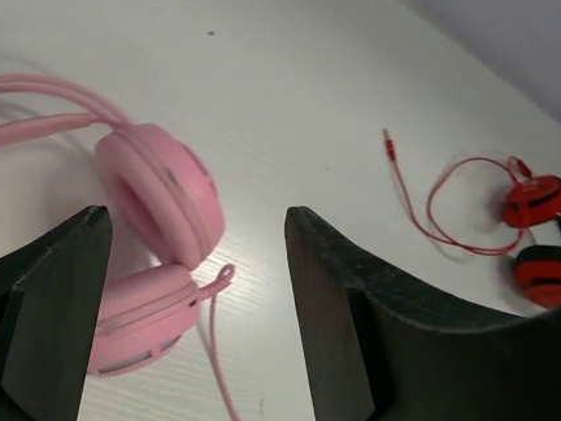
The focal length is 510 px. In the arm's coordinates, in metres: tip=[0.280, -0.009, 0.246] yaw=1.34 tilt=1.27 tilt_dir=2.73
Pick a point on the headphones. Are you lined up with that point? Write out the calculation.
Headphones: pixel (149, 198)
Where the gripper would land if lowered vertically: (36, 285)
Error right in the image ≈ 0.043 m
Error up in the image ≈ 0.045 m
Image right, in the arm's axes = (cos(yaw), sin(yaw)) = (cos(1.34), sin(1.34)) = (0.229, 0.973)
Image up, in the arm's axes = (-sin(yaw), cos(yaw)) = (-0.973, 0.229)
Move = error right × image right + error up × image up = 0.043 × (0.229, 0.973) + 0.045 × (-0.973, 0.229) = (-0.034, 0.052) m
Goal = tip + move = (0.280, -0.009) + (-0.034, 0.052) = (0.246, 0.043) m
Length of the move = √((-0.034)² + 0.052²) = 0.062 m
Lined up (within 0.02 m)? 0.062 ≥ 0.02, so no
